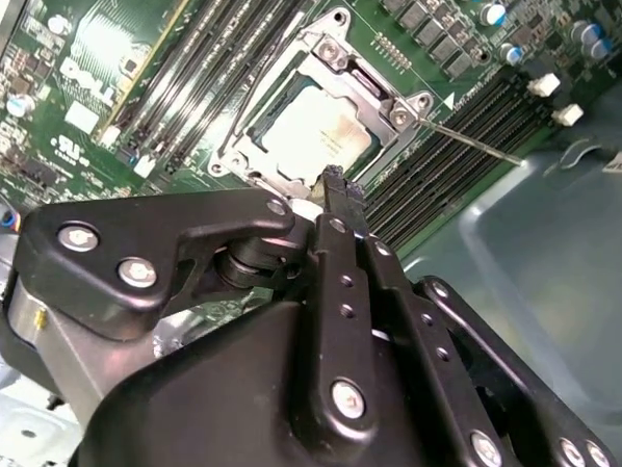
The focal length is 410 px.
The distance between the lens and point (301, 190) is 0.217 metres.
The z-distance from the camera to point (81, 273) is 0.064 metres.
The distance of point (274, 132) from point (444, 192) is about 0.098 metres.
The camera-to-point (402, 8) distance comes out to 0.175 metres.
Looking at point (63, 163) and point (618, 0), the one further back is point (63, 163).
